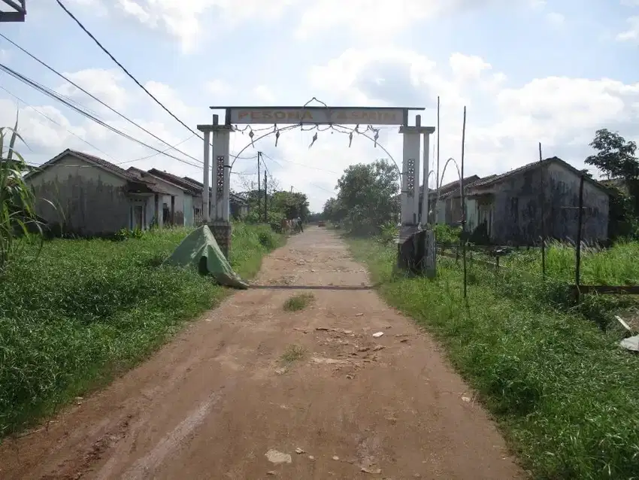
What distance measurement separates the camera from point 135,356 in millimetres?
6719

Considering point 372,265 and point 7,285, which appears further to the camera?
point 372,265

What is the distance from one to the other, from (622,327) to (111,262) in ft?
34.7

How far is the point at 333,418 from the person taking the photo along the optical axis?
16.7 feet

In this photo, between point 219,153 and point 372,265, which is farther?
point 372,265

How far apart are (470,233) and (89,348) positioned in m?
23.1

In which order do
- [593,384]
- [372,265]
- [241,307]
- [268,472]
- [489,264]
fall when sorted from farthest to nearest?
[372,265] → [489,264] → [241,307] → [593,384] → [268,472]

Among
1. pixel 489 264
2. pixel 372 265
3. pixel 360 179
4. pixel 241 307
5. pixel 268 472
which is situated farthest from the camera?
pixel 360 179

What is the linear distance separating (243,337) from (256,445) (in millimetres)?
3792

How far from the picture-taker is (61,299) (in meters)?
8.15

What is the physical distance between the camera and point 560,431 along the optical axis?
4.29 meters

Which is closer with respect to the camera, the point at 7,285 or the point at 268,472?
the point at 268,472

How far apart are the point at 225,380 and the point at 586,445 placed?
3733 mm

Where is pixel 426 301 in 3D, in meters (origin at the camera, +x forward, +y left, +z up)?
(10.24, -2.01, -1.15)

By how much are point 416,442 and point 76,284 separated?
21.0ft

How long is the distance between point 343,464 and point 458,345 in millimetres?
3685

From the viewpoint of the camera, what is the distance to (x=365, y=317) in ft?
32.6

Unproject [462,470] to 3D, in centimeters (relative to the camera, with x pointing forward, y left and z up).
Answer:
(412, -108, -174)

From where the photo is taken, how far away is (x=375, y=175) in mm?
43344

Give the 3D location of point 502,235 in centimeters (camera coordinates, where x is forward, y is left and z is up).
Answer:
(2439, -818, 22)

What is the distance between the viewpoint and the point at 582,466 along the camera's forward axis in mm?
3717

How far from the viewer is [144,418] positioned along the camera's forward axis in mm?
5039

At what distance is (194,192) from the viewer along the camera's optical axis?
38625 millimetres
